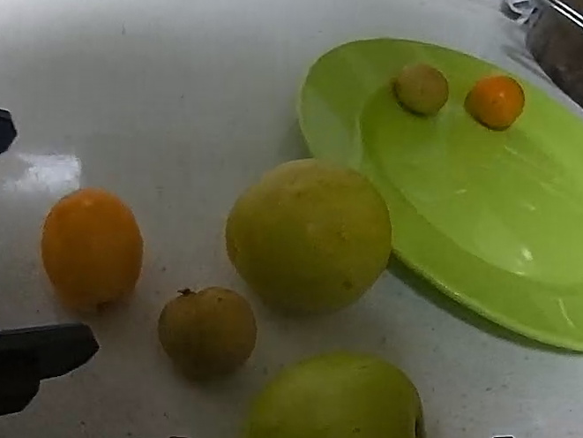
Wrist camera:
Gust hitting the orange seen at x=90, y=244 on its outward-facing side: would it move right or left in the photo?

right

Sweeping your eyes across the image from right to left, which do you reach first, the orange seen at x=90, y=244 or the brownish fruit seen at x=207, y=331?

the brownish fruit

